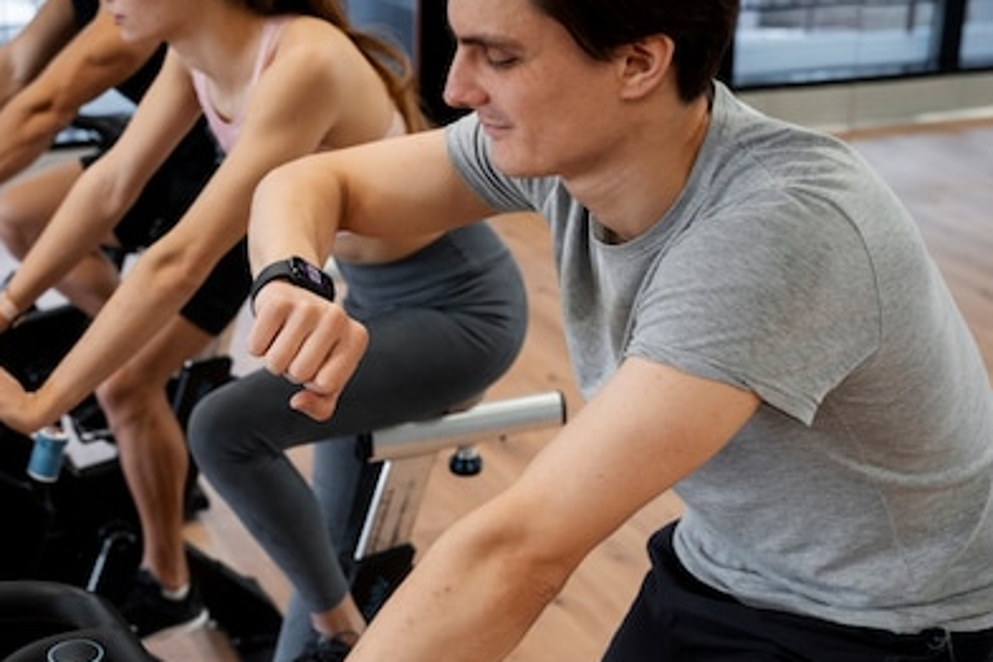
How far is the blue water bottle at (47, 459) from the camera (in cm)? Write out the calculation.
Opposite edges: (53, 427), (41, 483)
Actual size ≈ 7.5 cm
Size in the image = √((53 − 41)² + (483 − 427)²) = 57 px
Focal length ≈ 1590 px
Depth = focal length × actual size ÷ size in the image = 1590 × 7.5 ÷ 57 = 209.2 cm
